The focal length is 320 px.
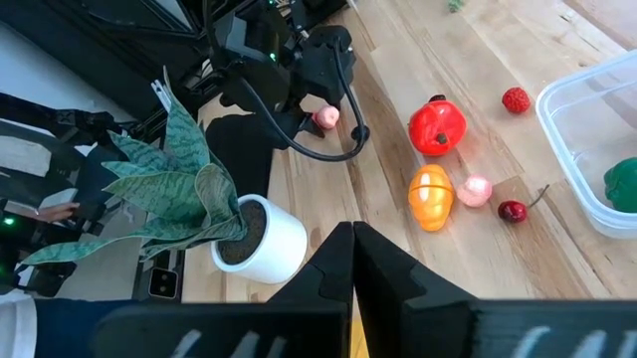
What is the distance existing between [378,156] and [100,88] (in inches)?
112.97

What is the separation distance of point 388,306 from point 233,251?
1.120 ft

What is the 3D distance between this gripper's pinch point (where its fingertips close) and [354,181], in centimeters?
31.6

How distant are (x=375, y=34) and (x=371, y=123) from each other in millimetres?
187

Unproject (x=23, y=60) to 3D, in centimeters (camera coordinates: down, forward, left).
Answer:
(-81.1, 218.3, 205.0)

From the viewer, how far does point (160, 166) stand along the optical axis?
0.353 meters

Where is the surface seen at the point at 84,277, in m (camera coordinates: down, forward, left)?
(0.753, 2.446, 1.839)

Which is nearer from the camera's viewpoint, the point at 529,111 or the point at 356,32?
the point at 529,111

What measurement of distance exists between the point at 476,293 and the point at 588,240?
101mm

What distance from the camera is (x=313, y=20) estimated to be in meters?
0.637

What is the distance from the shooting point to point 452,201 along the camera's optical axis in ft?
1.094

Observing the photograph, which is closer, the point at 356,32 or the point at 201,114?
the point at 356,32

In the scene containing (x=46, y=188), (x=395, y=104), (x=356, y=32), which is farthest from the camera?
(x=46, y=188)

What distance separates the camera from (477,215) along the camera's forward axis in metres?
0.323

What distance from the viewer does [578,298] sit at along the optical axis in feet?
0.830

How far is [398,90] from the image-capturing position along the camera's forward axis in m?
0.454

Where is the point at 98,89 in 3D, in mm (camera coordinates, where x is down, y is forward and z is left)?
(-707, 2534, 1794)

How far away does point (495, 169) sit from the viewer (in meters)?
0.334

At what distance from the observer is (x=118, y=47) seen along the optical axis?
23.99 inches

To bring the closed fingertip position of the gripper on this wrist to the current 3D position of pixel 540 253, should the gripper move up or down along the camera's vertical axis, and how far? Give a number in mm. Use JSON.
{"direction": "down", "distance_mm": 46}

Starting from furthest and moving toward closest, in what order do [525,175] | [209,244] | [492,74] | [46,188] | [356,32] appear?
[46,188] → [356,32] → [209,244] → [492,74] → [525,175]

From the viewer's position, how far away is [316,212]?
1.419ft

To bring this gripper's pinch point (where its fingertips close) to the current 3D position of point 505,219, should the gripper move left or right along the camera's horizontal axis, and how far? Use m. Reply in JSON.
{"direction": "right", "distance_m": 0.156}

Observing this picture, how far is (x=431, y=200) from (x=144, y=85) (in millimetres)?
642

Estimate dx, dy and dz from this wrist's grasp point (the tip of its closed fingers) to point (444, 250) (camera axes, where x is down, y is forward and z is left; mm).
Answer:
(52, 214, -109)

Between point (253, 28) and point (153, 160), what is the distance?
181 mm

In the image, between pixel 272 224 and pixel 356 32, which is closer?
pixel 272 224
